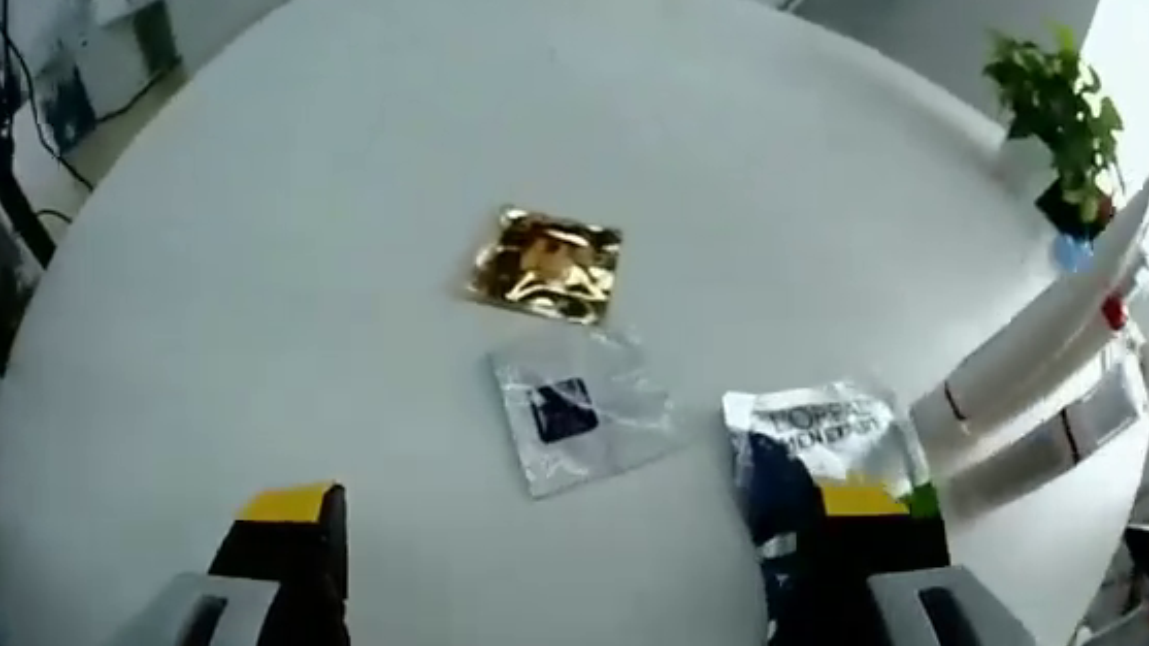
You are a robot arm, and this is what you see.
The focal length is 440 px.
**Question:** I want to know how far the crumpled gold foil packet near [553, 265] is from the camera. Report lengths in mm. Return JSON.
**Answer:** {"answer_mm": 204}

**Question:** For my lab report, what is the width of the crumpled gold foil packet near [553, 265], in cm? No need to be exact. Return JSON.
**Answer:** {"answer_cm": 6}

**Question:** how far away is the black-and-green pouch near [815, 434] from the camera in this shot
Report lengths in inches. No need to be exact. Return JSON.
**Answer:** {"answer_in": 6}

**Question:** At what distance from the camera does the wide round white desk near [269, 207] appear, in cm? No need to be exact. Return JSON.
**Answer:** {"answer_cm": 21}

